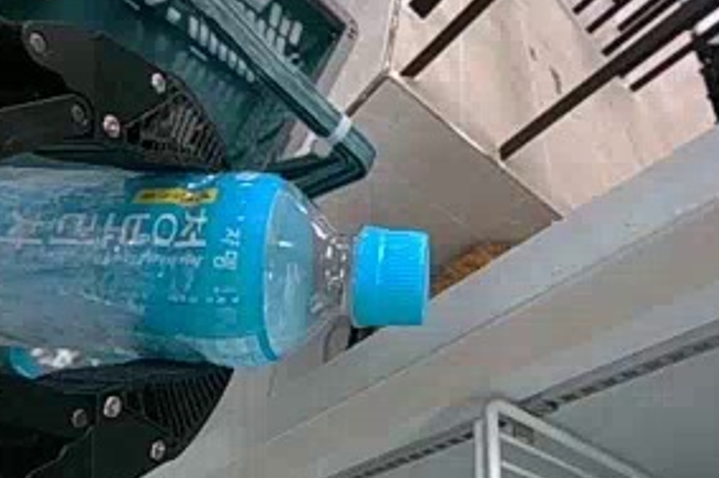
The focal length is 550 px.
Query: If the blue-capped bottle at pixel (115, 258) were shoved sideways into the cap at pixel (389, 275), which side of the blue-capped bottle at pixel (115, 258) would take the hit, right or left, as the camera sees it?
Result: Right
Query: Suppose the cap at pixel (389, 275) is to be moved into the blue-capped bottle at pixel (115, 258)'s column of the photo. Is the needed shift toward the right?
Result: No
